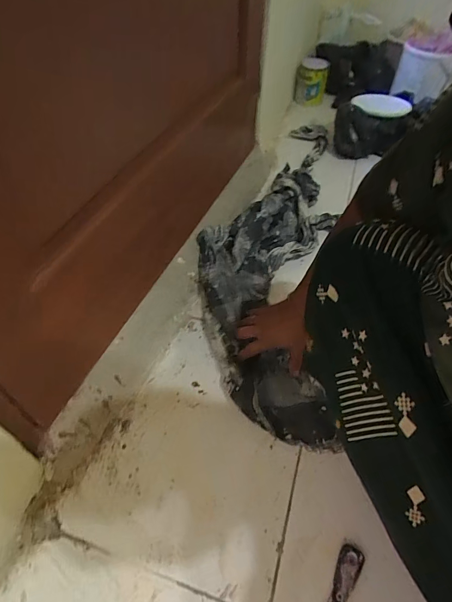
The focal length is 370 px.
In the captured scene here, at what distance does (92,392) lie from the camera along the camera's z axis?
0.583 meters

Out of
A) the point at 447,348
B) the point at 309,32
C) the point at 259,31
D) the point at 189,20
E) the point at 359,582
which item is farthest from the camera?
the point at 309,32

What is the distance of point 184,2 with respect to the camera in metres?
0.492

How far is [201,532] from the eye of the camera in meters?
0.498

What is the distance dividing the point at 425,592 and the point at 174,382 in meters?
0.420

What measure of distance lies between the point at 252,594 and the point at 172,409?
0.265 metres

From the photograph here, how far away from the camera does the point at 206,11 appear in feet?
1.874

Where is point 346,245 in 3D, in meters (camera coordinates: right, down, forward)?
(0.131, -0.061, 0.407)

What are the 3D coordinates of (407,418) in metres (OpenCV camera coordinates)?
(0.159, 0.103, 0.328)

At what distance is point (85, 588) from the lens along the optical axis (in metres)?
0.451

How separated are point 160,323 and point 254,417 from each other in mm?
246

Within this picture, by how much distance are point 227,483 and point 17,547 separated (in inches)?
10.81

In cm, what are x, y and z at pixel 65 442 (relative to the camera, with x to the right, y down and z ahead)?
(-22.6, 20.0, 52.8)

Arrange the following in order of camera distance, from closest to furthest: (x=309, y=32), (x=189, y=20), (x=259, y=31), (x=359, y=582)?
(x=359, y=582) → (x=189, y=20) → (x=259, y=31) → (x=309, y=32)

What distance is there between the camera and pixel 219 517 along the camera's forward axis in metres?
0.511

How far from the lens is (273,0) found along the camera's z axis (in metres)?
0.851

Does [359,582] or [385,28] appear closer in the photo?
[359,582]

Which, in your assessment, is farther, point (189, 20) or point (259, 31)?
point (259, 31)

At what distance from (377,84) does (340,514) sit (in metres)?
1.408

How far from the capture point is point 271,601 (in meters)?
0.451

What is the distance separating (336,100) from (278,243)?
2.620 feet

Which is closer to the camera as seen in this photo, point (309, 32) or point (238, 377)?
point (238, 377)

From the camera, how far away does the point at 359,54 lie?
4.266 ft
